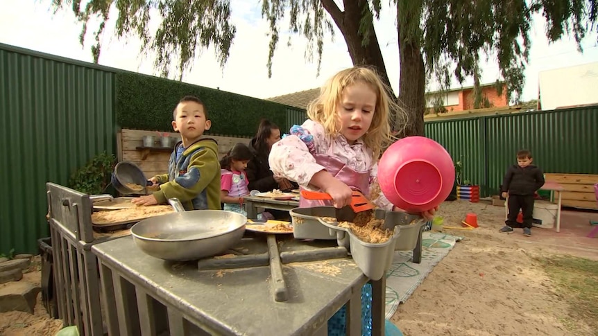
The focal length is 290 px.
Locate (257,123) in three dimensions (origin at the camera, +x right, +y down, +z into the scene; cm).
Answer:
(-95, -102, 669)

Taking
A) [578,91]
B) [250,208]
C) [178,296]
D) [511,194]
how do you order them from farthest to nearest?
1. [578,91]
2. [511,194]
3. [250,208]
4. [178,296]

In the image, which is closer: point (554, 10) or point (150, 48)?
point (554, 10)

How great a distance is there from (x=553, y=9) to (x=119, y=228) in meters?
4.96

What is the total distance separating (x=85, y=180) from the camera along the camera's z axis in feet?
12.7

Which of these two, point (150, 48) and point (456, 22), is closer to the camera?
point (456, 22)

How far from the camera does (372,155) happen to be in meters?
1.41

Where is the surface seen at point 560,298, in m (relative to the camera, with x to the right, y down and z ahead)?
(2.26, 1.13, 2.51)

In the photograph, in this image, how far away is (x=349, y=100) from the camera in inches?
45.5

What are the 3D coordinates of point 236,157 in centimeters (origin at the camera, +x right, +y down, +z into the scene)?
(-72, -12, 336)

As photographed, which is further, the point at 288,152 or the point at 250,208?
the point at 250,208

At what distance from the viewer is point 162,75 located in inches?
223

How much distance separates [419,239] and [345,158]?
7.19 feet

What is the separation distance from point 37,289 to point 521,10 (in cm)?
589

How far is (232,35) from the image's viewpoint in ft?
20.3

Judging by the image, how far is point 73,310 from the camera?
1574mm

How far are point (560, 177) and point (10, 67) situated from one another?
10160mm

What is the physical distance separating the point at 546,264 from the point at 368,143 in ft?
11.1

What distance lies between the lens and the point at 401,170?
0.85 meters

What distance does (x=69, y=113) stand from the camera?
3805mm

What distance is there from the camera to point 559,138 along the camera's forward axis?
24.3ft

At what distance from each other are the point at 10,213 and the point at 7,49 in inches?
74.1

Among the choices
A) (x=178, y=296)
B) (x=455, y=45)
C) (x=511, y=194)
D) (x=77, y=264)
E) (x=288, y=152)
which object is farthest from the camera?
(x=511, y=194)
